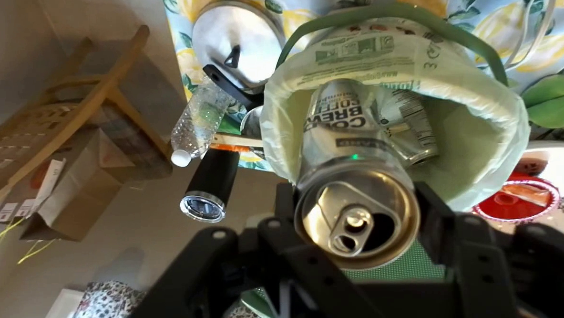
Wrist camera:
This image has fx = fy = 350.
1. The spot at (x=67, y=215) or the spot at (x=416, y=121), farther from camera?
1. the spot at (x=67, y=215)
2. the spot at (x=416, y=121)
1.
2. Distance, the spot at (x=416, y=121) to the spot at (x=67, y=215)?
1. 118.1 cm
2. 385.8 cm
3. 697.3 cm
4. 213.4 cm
1.
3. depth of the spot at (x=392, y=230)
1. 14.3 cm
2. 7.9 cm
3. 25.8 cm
1.
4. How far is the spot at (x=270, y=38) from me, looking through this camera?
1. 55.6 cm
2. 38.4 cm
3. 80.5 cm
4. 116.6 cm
1.
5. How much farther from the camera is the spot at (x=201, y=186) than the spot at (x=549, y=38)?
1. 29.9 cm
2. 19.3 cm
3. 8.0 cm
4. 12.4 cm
2.
